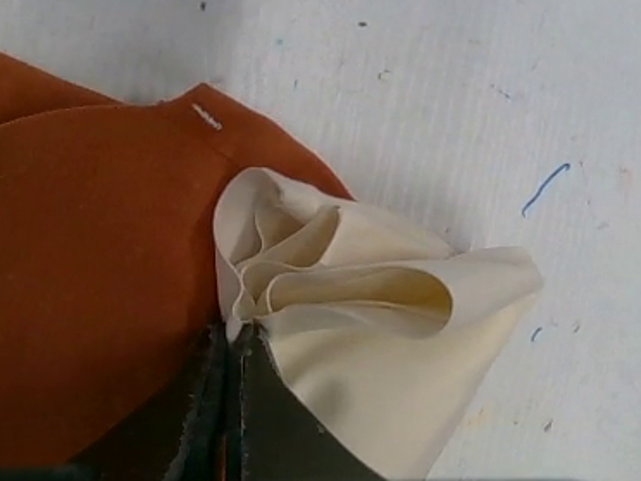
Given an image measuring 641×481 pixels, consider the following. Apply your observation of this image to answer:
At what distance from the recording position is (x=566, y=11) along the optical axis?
0.666ft

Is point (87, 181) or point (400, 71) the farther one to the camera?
point (400, 71)

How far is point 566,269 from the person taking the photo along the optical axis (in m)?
0.214

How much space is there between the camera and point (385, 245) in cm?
15.5

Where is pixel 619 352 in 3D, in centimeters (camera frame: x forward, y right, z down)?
(23.2, 10.0, 3.7)

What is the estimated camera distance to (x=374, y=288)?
0.150m

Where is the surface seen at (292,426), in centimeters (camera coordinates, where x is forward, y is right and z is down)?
(9.0, -0.4, 2.5)

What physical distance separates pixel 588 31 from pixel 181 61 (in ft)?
0.432

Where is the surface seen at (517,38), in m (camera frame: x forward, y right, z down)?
(0.194, 0.056, -0.057)

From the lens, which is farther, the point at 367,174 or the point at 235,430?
the point at 367,174

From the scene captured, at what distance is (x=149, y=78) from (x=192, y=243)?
0.037 meters

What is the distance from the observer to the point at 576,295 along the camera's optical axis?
8.58 inches

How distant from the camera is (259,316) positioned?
0.145 meters

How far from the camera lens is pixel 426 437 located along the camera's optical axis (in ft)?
0.571

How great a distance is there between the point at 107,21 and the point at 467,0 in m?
0.099

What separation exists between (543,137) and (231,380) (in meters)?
0.134

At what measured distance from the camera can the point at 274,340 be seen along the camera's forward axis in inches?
5.85

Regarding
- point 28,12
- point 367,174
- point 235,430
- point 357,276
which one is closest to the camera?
point 235,430

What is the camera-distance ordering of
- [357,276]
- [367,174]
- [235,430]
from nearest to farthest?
[235,430], [357,276], [367,174]

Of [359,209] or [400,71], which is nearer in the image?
[359,209]

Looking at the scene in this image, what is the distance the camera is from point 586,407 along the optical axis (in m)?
0.227

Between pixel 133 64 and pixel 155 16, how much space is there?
12 mm

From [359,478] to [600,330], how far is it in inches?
6.86
